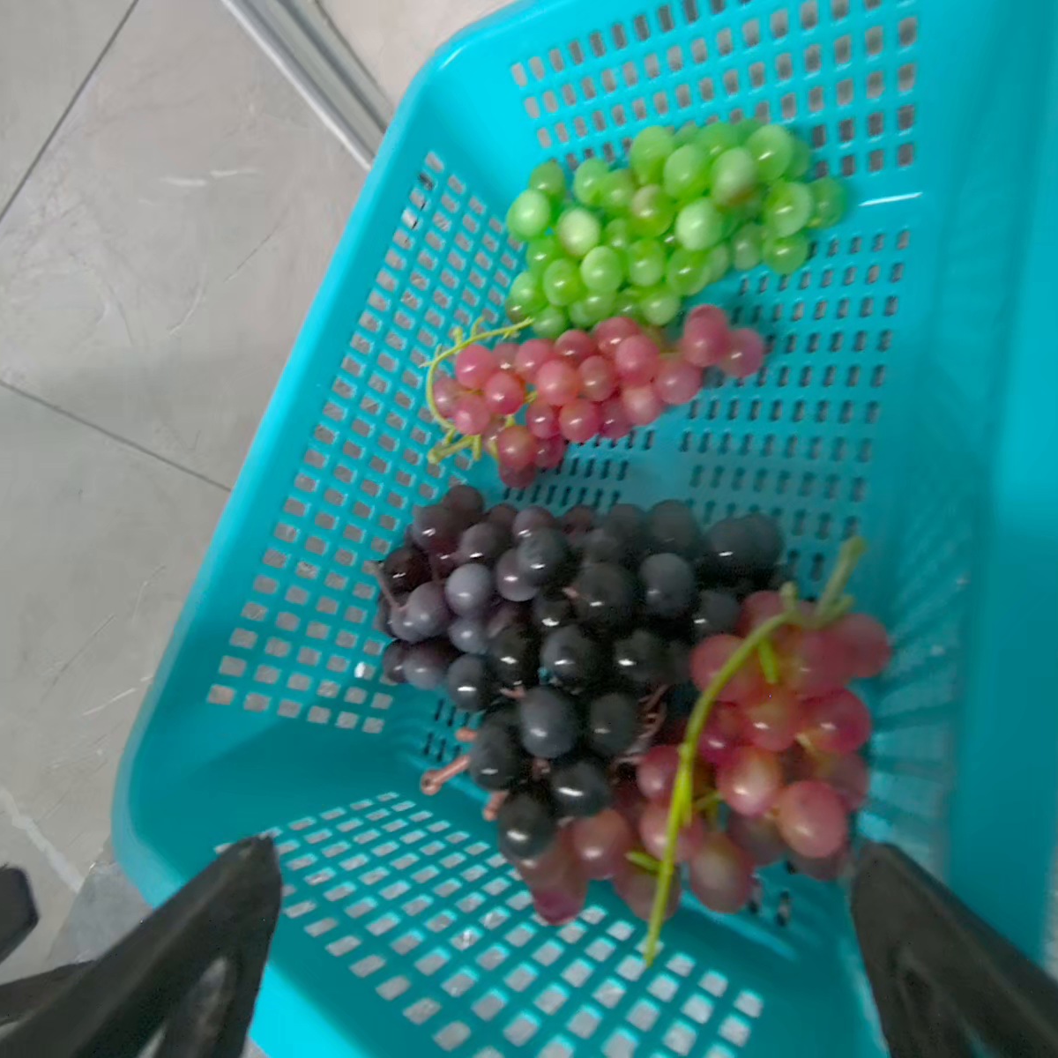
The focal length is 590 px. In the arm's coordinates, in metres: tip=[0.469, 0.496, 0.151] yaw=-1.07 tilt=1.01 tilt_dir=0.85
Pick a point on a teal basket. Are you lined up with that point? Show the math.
Teal basket: pixel (977, 479)
Spot straight below the gripper: (723, 859)
Offset right in the picture ≈ 0.072 m
Offset up in the picture ≈ 0.063 m
Picture right, in the arm's axes = (cos(yaw), sin(yaw)) = (cos(-1.07), sin(-1.07)) = (0.480, -0.877)
Picture up, in the arm's axes = (-sin(yaw), cos(yaw)) = (0.877, 0.480)
Move = offset right × picture right + offset up × picture up = 0.072 × (0.480, -0.877) + 0.063 × (0.877, 0.480) = (0.090, -0.033) m
New position = tip + move = (0.469, 0.496) + (0.090, -0.033) = (0.559, 0.463) m
Distance to move = √(0.090² + (-0.033)²) = 0.096 m
Lined up (within 0.02 m)? 0.096 ≥ 0.02, so no
